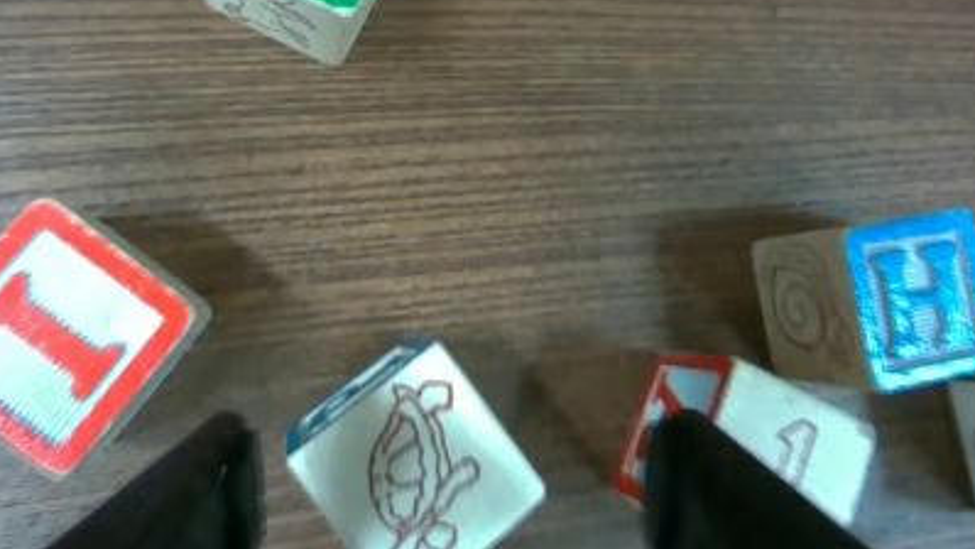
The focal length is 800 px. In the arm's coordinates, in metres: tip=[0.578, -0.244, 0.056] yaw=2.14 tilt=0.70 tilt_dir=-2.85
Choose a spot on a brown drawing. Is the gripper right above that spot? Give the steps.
Brown drawing: at (422, 479)
Going straight down, the gripper lands at: (416, 426)
Error right in the image ≈ 0.001 m
Error up in the image ≈ -0.008 m
Image right, in the arm's axes = (cos(yaw), sin(yaw)) = (cos(2.14), sin(2.14)) = (-0.539, 0.842)
Image up, in the arm's axes = (-sin(yaw), cos(yaw)) = (-0.842, -0.539)
Move = error right × image right + error up × image up = 0.001 × (-0.539, 0.842) + (-0.008) × (-0.842, -0.539) = (0.006, 0.005) m
Target = tip + move = (0.578, -0.244) + (0.006, 0.005) = (0.584, -0.239) m
Length of the move = √(0.006² + 0.005²) = 0.008 m
Lined up (within 0.02 m)? 0.008 < 0.02, so yes
